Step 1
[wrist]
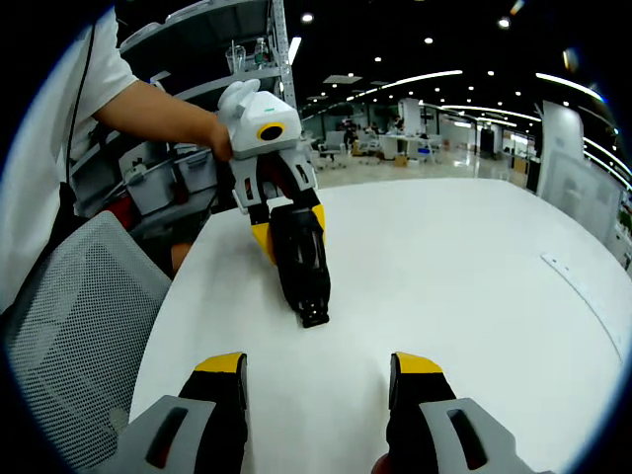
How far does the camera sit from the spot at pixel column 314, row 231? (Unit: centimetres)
19.0
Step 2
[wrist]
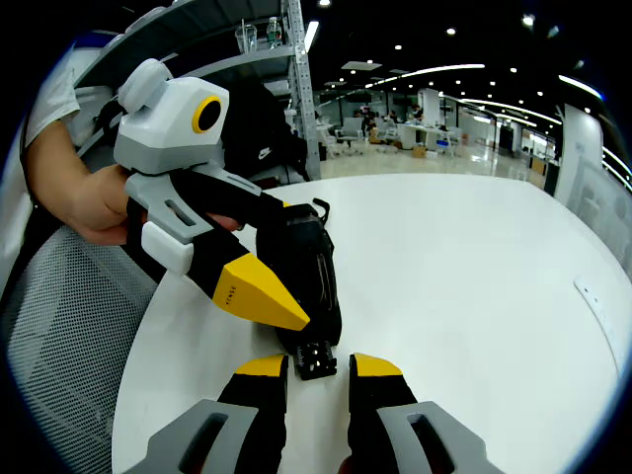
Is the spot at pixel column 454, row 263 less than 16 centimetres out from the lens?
no
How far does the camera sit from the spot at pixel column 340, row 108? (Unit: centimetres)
469.7
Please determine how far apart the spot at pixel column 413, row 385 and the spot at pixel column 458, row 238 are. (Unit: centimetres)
21.9
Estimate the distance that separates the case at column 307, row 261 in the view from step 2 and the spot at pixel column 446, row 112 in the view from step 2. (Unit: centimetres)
662.3
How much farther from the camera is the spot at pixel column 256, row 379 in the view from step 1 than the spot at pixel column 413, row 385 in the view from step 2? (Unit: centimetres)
2.8
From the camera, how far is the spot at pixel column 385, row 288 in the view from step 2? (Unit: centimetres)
19.7
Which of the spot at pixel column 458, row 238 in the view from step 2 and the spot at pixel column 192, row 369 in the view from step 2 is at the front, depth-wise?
spot at pixel column 192, row 369 in the view from step 2
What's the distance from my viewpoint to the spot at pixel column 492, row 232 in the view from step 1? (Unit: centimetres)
29.1
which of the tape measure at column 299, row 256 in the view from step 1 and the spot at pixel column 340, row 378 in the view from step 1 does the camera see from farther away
tape measure at column 299, row 256 in the view from step 1
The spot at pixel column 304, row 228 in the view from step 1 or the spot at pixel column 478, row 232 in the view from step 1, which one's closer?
spot at pixel column 304, row 228 in the view from step 1
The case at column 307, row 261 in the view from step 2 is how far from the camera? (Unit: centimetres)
12.9
